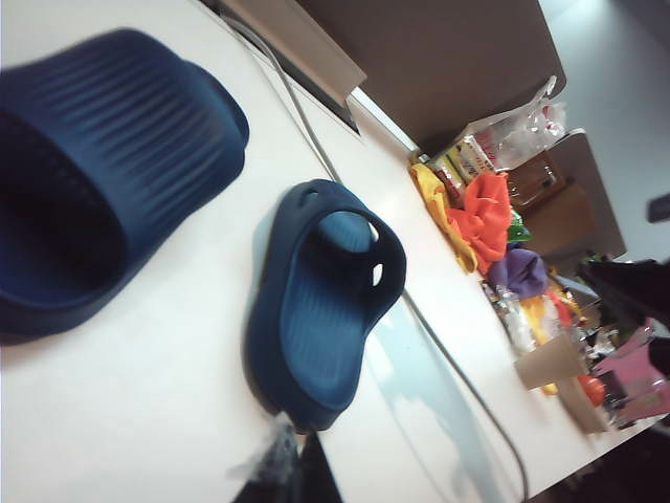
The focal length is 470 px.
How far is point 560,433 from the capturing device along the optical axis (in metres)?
0.850

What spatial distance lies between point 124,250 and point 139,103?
74mm

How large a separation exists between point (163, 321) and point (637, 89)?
4.934m

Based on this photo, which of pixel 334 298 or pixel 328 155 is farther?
pixel 328 155

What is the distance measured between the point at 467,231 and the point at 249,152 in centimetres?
60.2

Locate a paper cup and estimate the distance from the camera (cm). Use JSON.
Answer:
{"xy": [550, 365], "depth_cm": 78.9}

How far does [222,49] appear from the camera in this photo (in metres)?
0.510

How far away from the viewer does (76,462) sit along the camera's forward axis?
0.186 metres

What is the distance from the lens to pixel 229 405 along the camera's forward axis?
26.5 cm

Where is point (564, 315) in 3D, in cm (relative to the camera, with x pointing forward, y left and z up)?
(121.6, -56.2, -16.0)

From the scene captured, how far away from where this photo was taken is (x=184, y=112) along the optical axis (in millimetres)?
243

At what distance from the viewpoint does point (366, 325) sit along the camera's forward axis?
385 mm

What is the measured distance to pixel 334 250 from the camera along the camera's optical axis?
41.3cm

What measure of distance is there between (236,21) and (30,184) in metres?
0.467

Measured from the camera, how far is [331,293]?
14.83 inches

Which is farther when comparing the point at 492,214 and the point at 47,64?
the point at 492,214

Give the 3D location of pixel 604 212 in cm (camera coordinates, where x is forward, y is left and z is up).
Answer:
(154.6, -84.3, 13.2)

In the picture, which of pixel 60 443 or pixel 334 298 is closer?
pixel 60 443
